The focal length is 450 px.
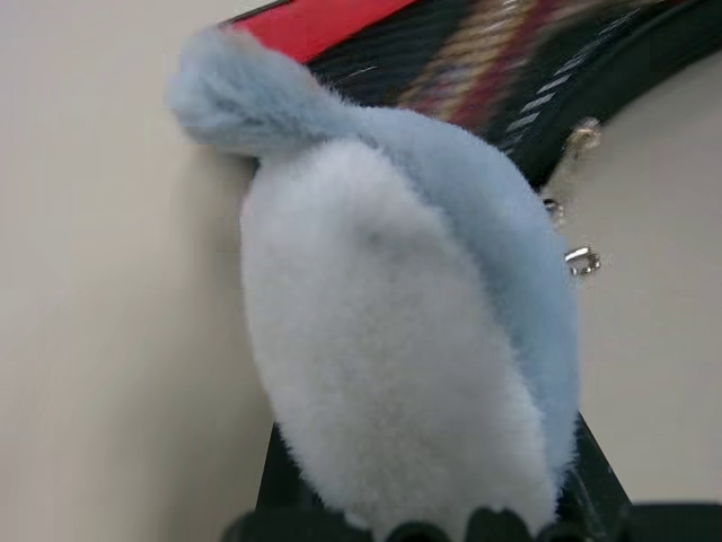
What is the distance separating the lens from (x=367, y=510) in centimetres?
6.9

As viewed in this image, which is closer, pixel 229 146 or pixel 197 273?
pixel 229 146

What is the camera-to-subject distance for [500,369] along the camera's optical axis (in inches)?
2.62

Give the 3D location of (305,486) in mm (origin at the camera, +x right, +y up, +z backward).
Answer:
(-9, -35, -73)

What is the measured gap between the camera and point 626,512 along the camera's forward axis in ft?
0.180

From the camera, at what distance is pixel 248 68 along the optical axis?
6.4 centimetres

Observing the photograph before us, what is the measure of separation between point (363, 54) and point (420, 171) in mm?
108

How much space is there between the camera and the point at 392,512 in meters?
0.069

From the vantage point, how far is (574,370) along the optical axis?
7.4 centimetres

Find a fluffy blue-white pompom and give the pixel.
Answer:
(395,339)

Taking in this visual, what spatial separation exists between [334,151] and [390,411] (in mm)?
41

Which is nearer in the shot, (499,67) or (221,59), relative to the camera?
(221,59)

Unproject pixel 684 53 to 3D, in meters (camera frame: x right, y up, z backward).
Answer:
(0.093, 0.065, -0.127)

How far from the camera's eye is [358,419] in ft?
0.231

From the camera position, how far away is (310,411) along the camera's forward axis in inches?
2.86
